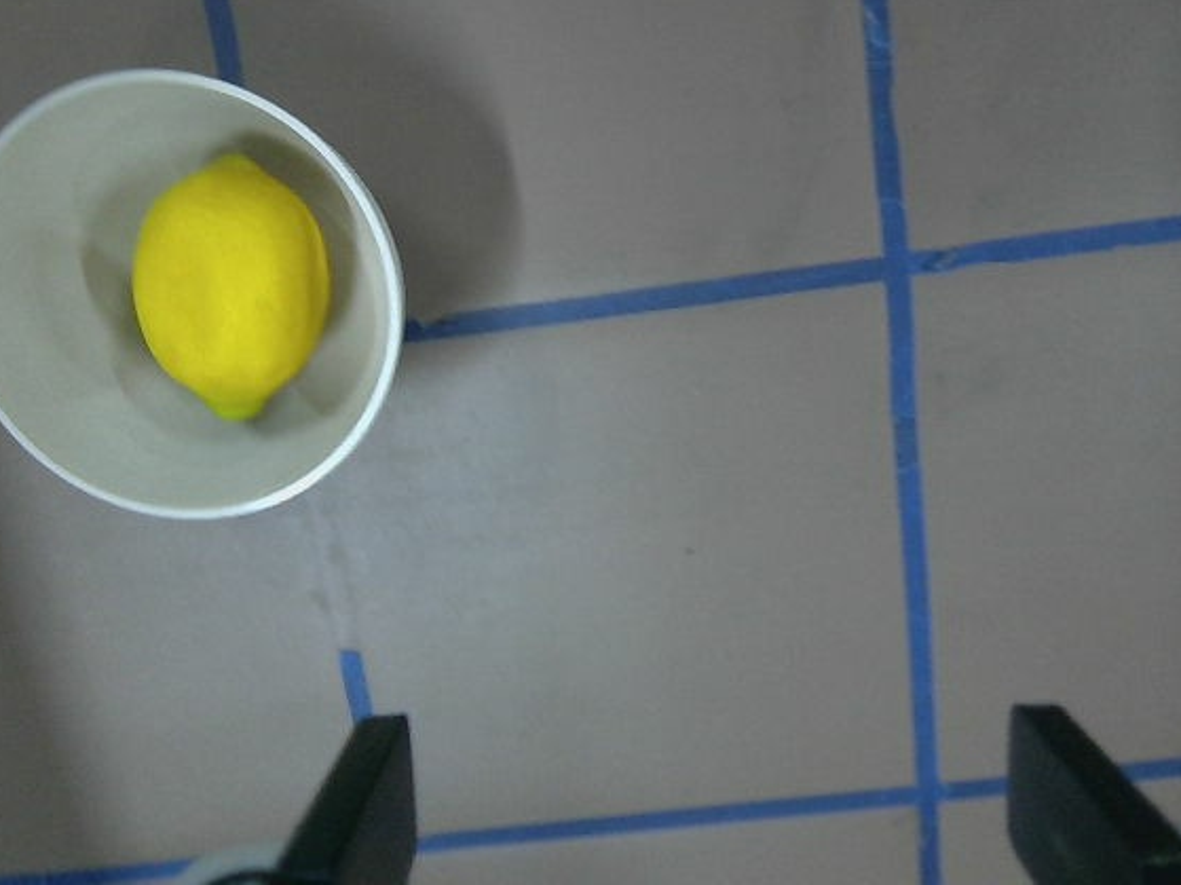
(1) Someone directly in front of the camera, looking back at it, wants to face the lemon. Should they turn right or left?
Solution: right
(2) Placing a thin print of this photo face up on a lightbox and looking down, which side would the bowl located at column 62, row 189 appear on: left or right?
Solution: left
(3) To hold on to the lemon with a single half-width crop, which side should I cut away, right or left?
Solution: right
